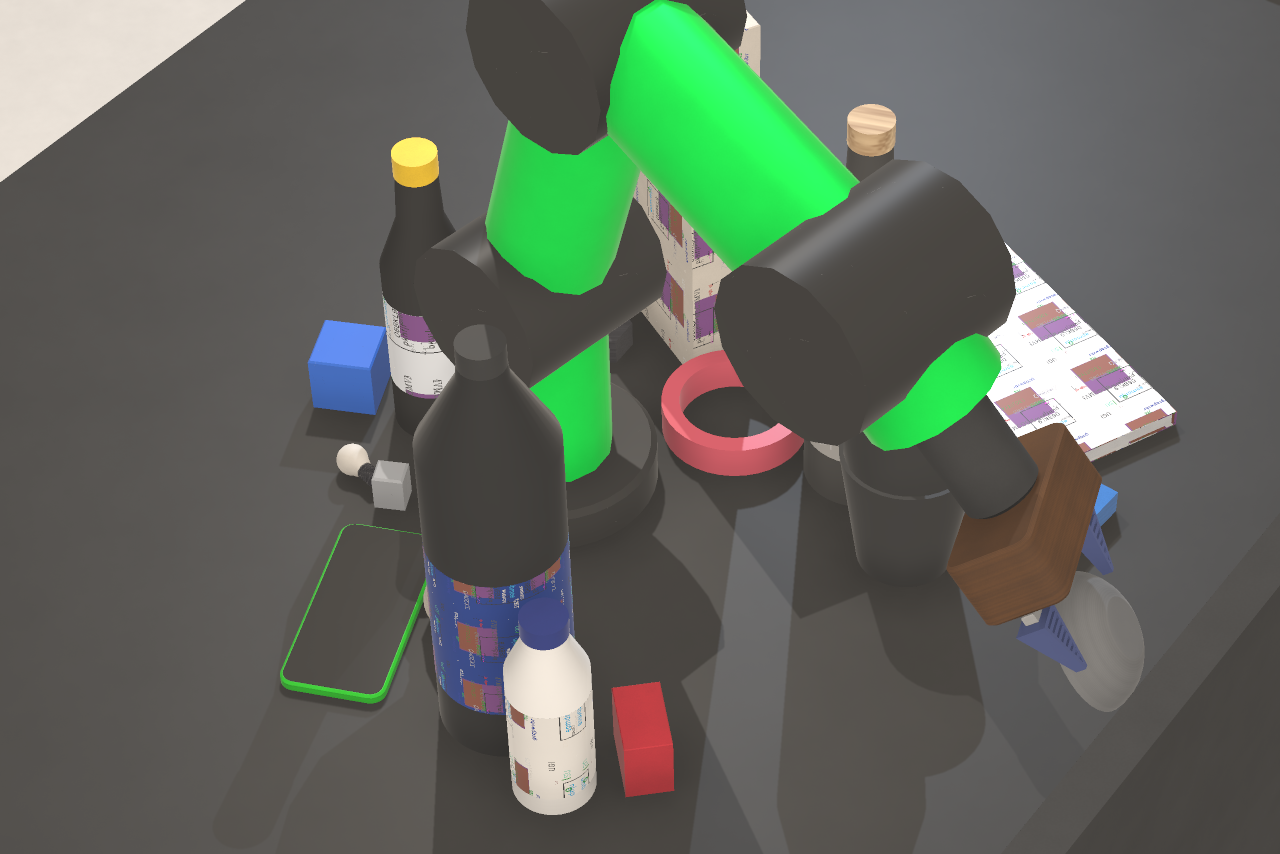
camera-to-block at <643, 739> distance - 1.91 m
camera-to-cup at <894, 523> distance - 2.00 m
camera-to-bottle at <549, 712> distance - 1.86 m
